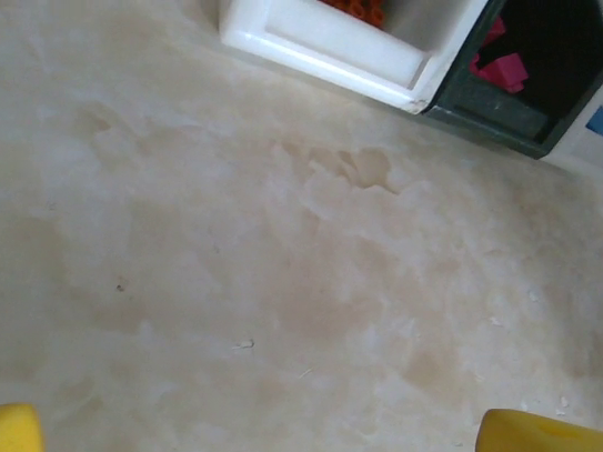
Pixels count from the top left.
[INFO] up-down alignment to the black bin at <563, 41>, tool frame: 3 inches up.
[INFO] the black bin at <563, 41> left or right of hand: Right.
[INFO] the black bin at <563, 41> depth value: 11 inches.
